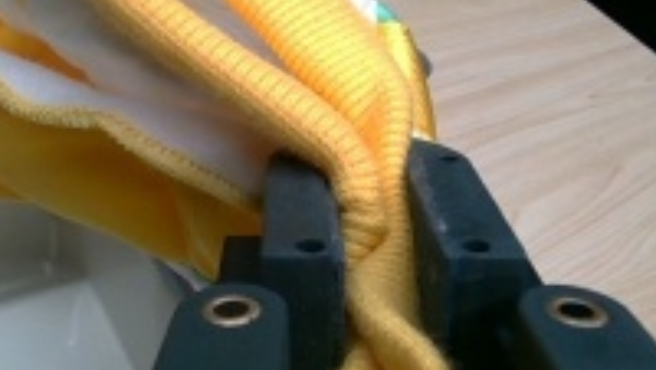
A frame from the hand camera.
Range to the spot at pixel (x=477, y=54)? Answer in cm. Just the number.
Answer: 57
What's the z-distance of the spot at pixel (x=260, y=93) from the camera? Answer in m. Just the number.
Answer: 0.10
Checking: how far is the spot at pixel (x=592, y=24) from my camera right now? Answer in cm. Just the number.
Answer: 64
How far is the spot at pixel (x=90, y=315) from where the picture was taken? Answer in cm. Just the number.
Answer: 33
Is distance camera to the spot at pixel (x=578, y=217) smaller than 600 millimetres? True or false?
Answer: True
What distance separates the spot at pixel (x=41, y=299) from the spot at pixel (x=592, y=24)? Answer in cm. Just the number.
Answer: 52
